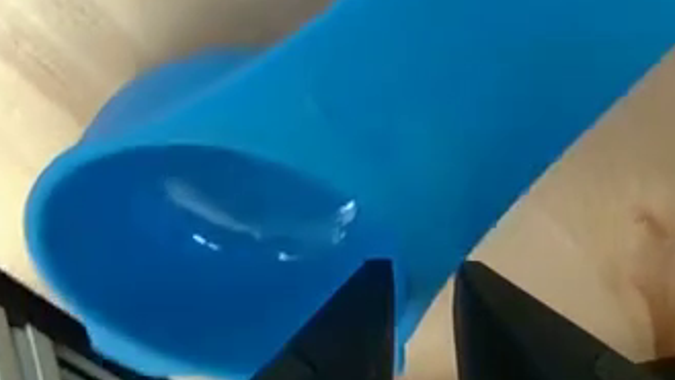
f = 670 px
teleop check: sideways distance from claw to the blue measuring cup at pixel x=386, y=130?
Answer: Something like 0.7 centimetres left.
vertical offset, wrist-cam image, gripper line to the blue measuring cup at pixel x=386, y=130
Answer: It's 2.7 centimetres up.
